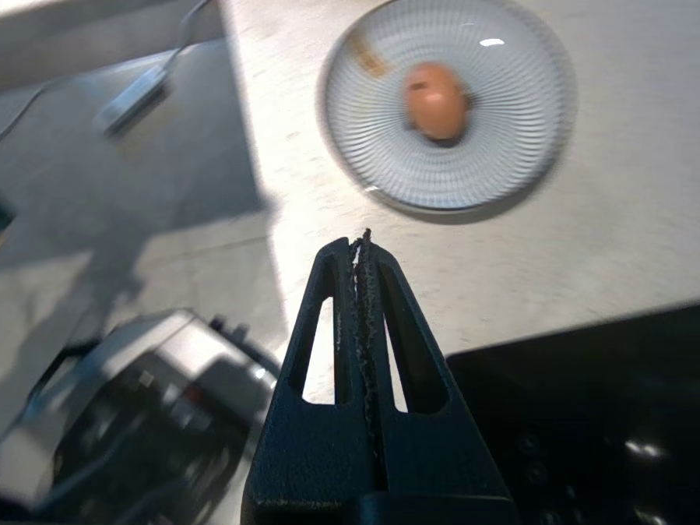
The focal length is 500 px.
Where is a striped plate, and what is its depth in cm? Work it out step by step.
Position in the image: (505, 156)
Edge pixels: (321, 107), (575, 107)
Apparent size = 575 − 321 = 254 px
Physical size ≈ 19.0 cm
Distance = focal length × physical size ÷ apparent size = 500 × 19.0 ÷ 254 = 37.4 cm
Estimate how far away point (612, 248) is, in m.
0.35
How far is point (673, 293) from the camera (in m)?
0.34
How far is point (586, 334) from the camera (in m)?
0.34
